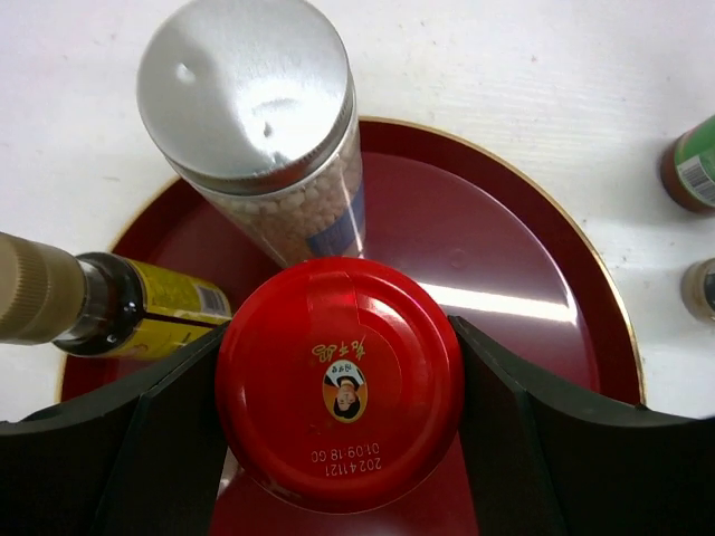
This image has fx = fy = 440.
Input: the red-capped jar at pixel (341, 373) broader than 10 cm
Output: No
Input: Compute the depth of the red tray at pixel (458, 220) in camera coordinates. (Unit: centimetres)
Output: 26.2 cm
